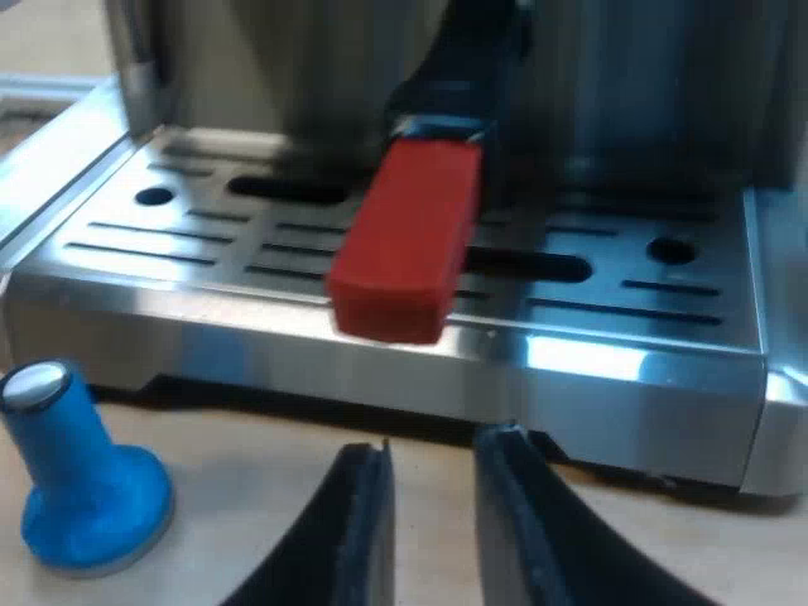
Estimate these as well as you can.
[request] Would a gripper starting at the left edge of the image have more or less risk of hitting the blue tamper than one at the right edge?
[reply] More
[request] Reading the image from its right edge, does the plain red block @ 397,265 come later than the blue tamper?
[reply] No
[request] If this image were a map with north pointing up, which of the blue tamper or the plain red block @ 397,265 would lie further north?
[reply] The plain red block
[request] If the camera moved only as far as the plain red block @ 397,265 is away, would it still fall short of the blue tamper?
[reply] Yes
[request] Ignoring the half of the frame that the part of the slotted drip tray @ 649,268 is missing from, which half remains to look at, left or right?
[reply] Right
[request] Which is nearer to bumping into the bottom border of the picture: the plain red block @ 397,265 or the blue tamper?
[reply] The blue tamper
